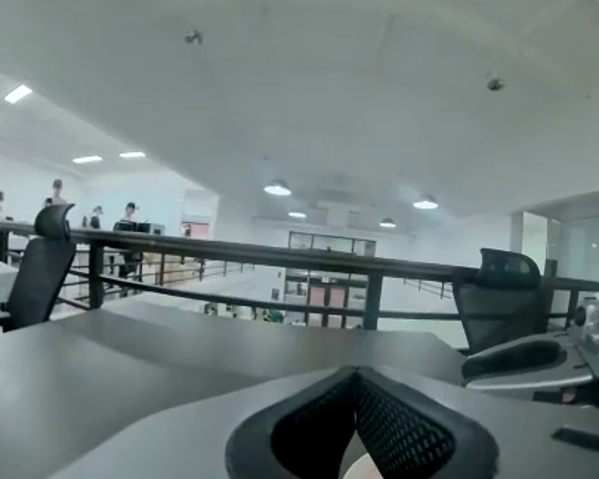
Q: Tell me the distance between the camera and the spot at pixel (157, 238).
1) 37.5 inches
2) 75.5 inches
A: 1
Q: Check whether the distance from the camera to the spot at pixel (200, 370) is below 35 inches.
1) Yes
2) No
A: 1
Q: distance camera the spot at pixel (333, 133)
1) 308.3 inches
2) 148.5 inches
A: 2
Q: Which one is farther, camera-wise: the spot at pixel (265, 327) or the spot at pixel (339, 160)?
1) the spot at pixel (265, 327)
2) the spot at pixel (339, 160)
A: 2
